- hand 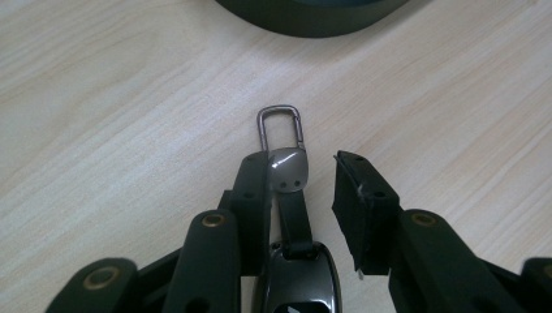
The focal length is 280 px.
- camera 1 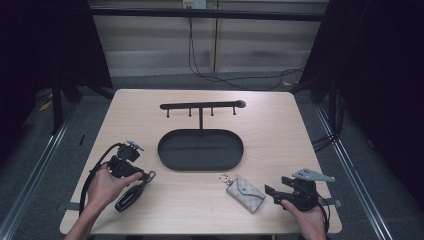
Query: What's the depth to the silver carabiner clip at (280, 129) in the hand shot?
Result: Approx. 14.2 cm
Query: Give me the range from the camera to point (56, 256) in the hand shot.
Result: Approx. 12.3 cm
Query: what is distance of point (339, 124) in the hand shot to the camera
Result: Approx. 14.7 cm
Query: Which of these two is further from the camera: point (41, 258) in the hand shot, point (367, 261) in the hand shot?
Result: Point (41, 258) in the hand shot
